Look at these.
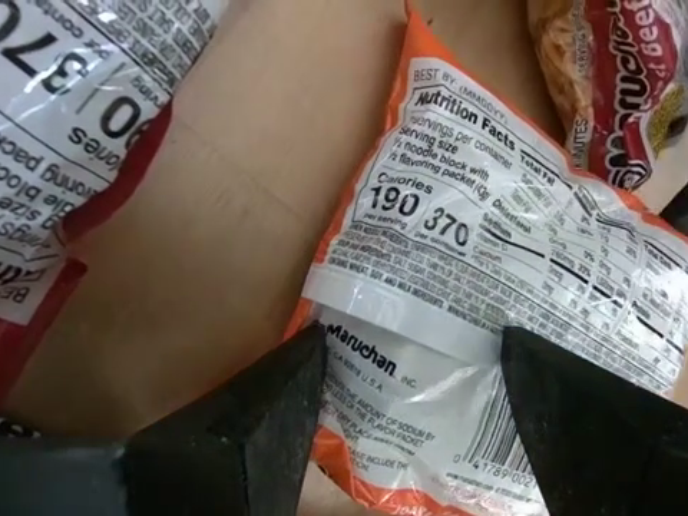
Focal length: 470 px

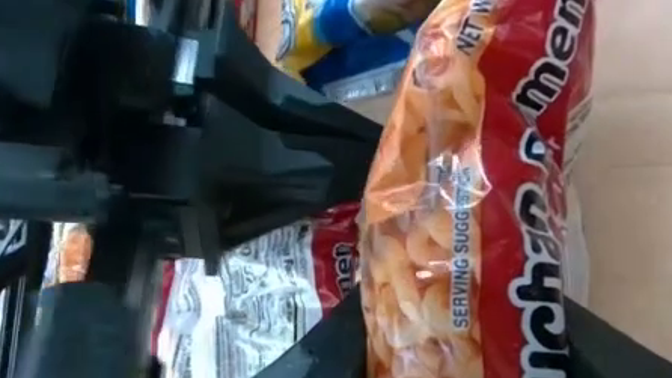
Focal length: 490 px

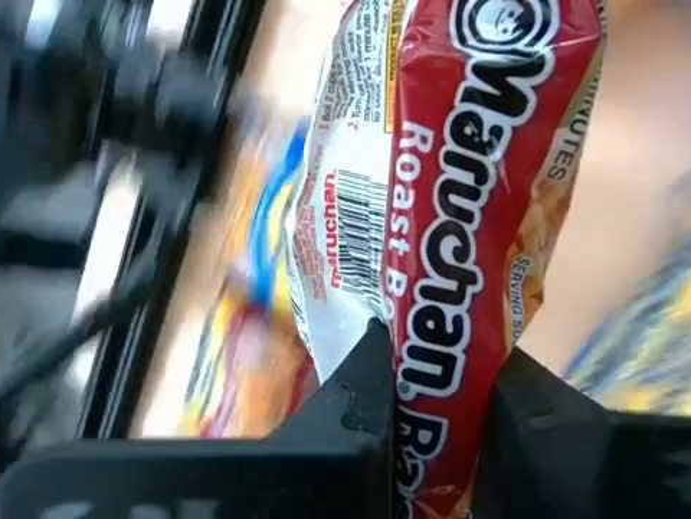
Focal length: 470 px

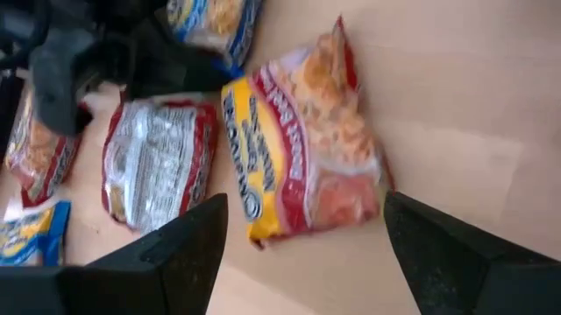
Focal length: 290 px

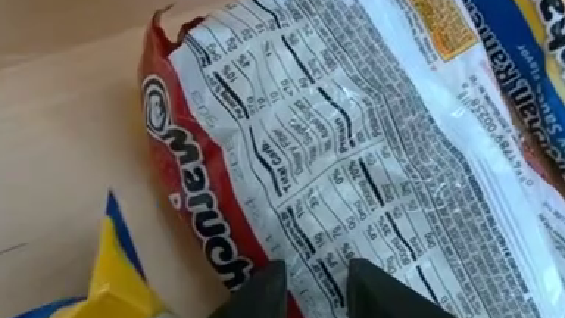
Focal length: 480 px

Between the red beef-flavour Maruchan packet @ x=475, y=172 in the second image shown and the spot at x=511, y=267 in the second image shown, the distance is 1.5 centimeters.
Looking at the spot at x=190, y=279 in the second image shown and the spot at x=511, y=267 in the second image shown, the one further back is the spot at x=190, y=279 in the second image shown.
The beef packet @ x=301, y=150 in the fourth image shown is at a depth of 16.8 centimeters.
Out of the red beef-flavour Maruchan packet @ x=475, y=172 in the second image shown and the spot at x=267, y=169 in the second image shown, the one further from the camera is the spot at x=267, y=169 in the second image shown.
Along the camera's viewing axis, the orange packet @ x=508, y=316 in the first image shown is 10.0 centimeters out.
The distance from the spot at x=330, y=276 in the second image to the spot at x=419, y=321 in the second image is 9.2 centimeters.
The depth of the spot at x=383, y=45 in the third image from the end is 10.4 centimeters.
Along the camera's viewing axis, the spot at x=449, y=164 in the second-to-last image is 16.6 centimeters out.
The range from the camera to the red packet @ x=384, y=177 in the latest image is 10.7 centimeters.
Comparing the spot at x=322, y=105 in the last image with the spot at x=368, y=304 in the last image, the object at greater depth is the spot at x=322, y=105 in the last image.
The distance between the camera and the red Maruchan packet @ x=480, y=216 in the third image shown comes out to 7.4 centimeters.
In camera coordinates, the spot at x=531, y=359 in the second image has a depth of 6.3 centimeters.
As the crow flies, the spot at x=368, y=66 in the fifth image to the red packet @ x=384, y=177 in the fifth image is 2.6 centimeters.
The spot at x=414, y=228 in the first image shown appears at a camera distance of 10.0 centimeters.
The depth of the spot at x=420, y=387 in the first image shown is 9.8 centimeters.
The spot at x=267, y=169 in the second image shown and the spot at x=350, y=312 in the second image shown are 6.9 centimeters apart.
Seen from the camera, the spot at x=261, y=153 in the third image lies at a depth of 36.6 centimeters.
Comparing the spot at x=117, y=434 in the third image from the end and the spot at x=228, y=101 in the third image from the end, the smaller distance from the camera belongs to the spot at x=228, y=101 in the third image from the end.
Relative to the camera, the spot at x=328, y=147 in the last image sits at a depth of 10.7 centimeters.
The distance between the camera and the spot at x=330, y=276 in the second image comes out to 15.9 centimeters.
